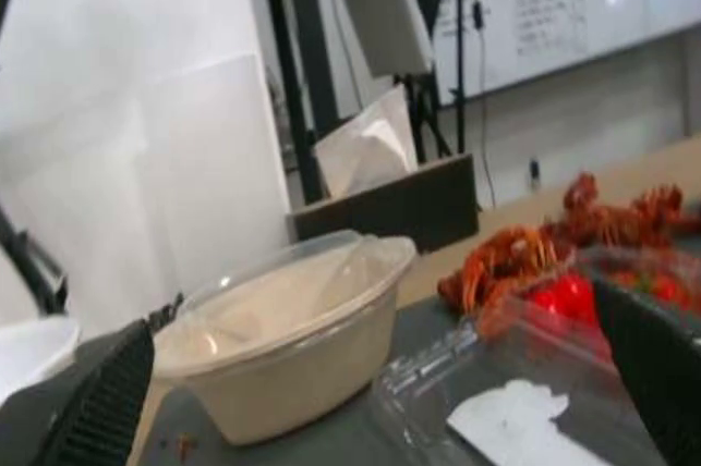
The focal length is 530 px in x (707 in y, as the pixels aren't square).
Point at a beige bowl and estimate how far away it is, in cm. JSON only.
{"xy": [294, 342], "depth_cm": 31.9}
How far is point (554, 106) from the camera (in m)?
2.865
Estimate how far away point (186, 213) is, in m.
0.664
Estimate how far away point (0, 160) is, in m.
0.665
